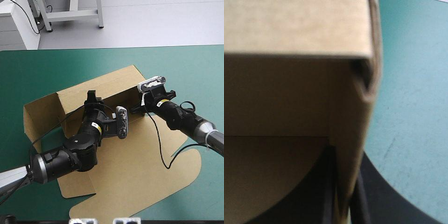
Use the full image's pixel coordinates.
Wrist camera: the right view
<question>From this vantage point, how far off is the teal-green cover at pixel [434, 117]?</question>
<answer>I'd estimate 250 millimetres.</answer>
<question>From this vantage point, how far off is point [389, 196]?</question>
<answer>I'd estimate 76 millimetres.</answer>
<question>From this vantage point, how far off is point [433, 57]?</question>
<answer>I'd estimate 302 millimetres.</answer>
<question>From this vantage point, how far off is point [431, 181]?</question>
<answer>I'd estimate 213 millimetres.</answer>
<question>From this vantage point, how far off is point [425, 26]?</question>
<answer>I'd estimate 338 millimetres.</answer>
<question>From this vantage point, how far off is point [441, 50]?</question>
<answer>I'd estimate 309 millimetres.</answer>
